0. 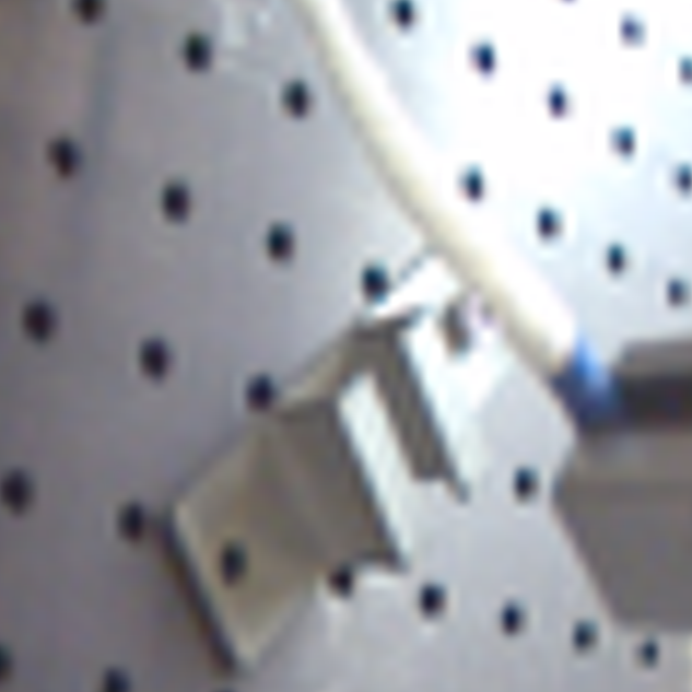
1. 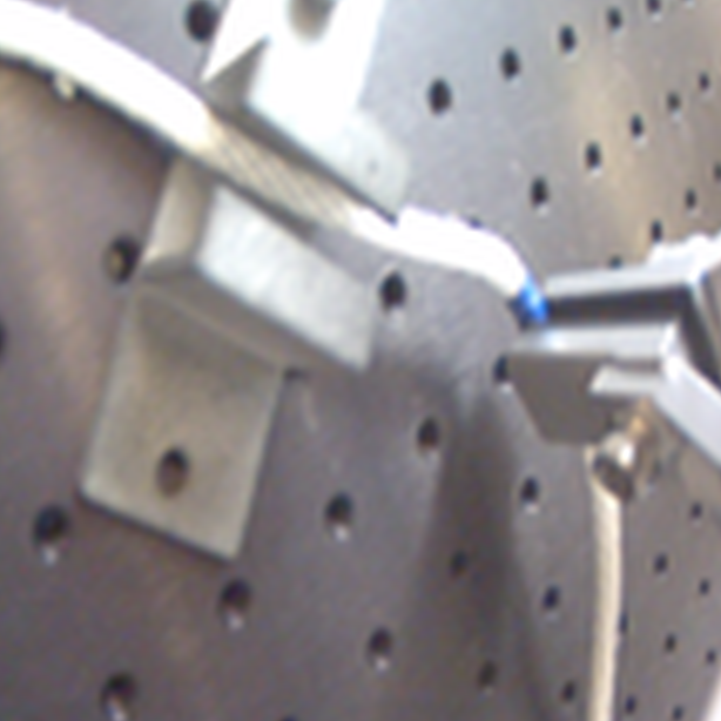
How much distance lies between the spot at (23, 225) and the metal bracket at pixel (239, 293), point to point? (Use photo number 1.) 0.038 m.
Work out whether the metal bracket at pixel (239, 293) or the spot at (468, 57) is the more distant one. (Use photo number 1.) The spot at (468, 57).
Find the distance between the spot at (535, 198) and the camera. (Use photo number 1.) 0.174 m.
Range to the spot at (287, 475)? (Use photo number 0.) 0.252 m.
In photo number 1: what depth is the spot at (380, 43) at 0.139 m.
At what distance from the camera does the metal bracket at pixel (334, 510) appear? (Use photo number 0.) 0.246 m.
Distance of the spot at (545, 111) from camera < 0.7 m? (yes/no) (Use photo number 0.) Yes.
